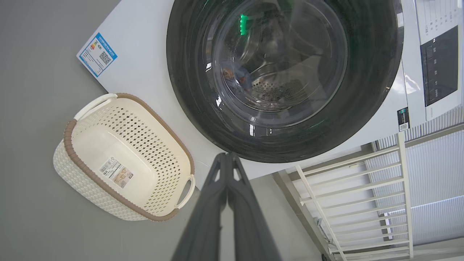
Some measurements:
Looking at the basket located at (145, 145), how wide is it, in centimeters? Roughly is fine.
It measures about 29 centimeters.

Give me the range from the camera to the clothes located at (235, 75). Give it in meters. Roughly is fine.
The camera is 0.45 meters from the clothes located at (235, 75).

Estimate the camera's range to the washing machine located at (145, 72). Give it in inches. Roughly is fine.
Its depth is about 18 inches.

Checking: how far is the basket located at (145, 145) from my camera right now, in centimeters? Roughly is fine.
The basket located at (145, 145) sits about 52 centimeters away.

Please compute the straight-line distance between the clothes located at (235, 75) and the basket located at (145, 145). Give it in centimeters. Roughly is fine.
Around 33 centimeters, point to point.

